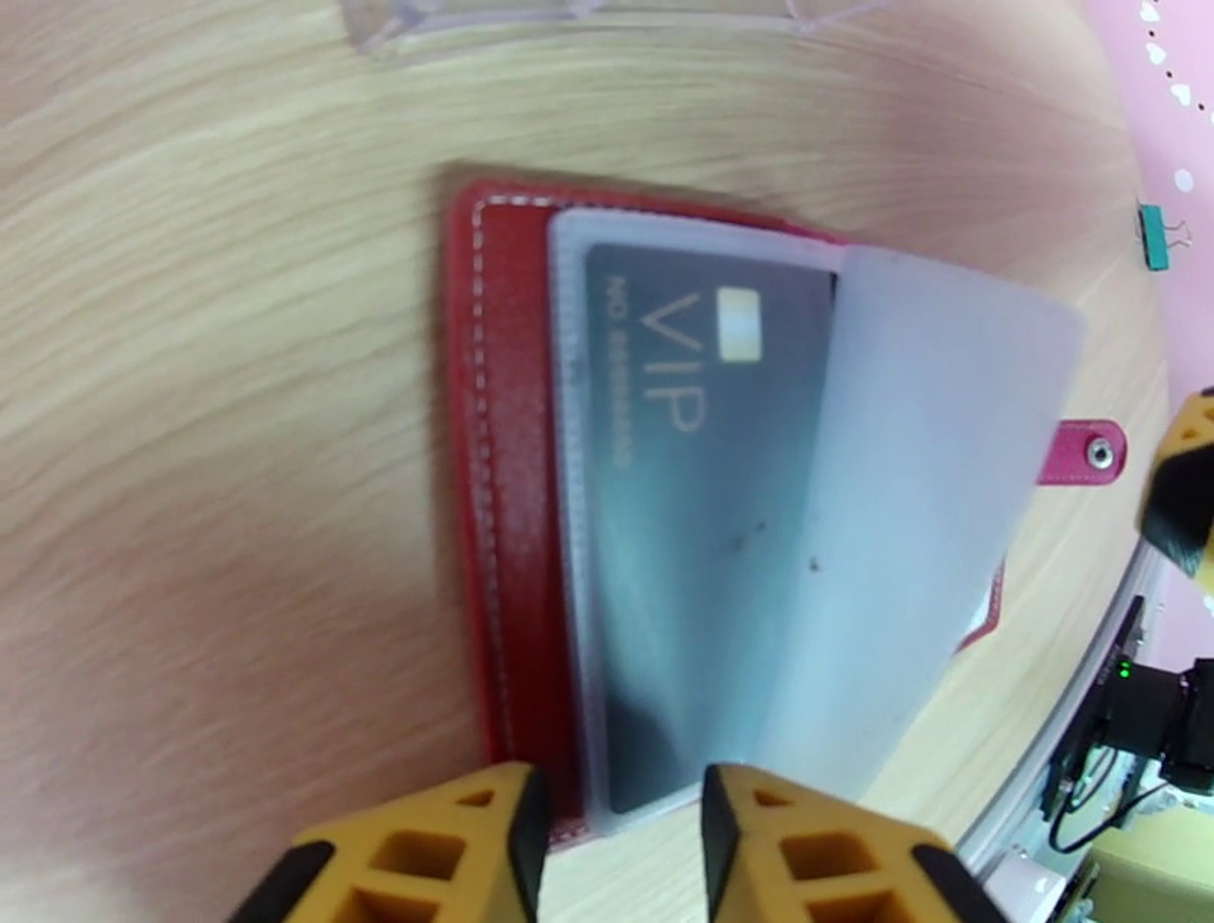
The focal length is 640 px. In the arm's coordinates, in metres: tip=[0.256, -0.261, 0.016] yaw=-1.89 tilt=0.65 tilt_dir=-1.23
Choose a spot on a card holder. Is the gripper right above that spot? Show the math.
Card holder: at (510, 457)
Going straight down, the gripper lands at: (610, 776)
Gap right in the image ≈ -0.016 m
Gap up in the image ≈ 0.051 m
Image right, in the arm's axes = (cos(yaw), sin(yaw)) = (cos(-1.89), sin(-1.89)) = (-0.314, -0.949)
Image up, in the arm's axes = (-sin(yaw), cos(yaw)) = (0.949, -0.314)
Move = gap right × image right + gap up × image up = -0.016 × (-0.314, -0.949) + 0.051 × (0.949, -0.314) = (0.053, -0.001) m
Goal = tip + move = (0.256, -0.261) + (0.053, -0.001) = (0.309, -0.262) m
Distance to move = √(0.053² + (-0.001)²) = 0.053 m
Lined up (within 0.02 m)? 0.053 ≥ 0.02, so no
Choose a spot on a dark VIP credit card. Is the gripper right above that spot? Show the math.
Dark VIP credit card: at (697, 501)
Going straight down, the gripper lands at: (610, 776)
Gap right in the image ≈ 0.013 m
Gap up in the image ≈ 0.043 m
Image right, in the arm's axes = (cos(yaw), sin(yaw)) = (cos(-1.89), sin(-1.89)) = (-0.314, -0.949)
Image up, in the arm's axes = (-sin(yaw), cos(yaw)) = (0.949, -0.314)
Move = gap right × image right + gap up × image up = 0.013 × (-0.314, -0.949) + 0.043 × (0.949, -0.314) = (0.037, -0.026) m
Goal = tip + move = (0.256, -0.261) + (0.037, -0.026) = (0.293, -0.287) m
Distance to move = √(0.037² + (-0.026)²) = 0.045 m
Lined up (within 0.02 m)? 0.045 ≥ 0.02, so no
